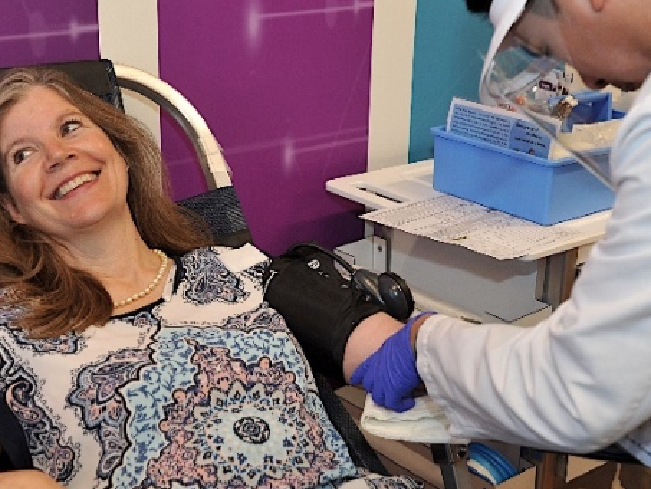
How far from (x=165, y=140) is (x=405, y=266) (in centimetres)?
58

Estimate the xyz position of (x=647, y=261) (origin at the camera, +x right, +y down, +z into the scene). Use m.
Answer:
(0.33, 0.02, 1.13)

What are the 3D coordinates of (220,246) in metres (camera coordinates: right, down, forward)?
(-0.19, 0.00, 1.95)

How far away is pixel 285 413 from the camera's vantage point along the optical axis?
1.67 m

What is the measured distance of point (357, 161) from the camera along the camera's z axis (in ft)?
8.48

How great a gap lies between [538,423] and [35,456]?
2.46 feet

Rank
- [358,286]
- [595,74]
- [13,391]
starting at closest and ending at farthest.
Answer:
[595,74], [13,391], [358,286]

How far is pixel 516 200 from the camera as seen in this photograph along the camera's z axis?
217 cm

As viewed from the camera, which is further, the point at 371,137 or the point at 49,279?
the point at 371,137

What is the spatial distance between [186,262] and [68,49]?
20.4 inches

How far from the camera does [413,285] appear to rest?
234 cm

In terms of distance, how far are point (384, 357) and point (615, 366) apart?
473 mm

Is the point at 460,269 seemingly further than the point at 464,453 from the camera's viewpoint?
Yes

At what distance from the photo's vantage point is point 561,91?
5.09 ft

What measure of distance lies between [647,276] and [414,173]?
139cm

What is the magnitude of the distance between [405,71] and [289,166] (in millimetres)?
381

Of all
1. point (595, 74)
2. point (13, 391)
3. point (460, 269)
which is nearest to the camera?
point (595, 74)

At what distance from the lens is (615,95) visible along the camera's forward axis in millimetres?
2770

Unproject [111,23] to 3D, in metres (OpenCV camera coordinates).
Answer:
(-0.42, -0.43, 2.10)

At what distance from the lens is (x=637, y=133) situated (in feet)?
3.72

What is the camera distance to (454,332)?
1.43 m

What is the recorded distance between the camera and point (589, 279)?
121 centimetres
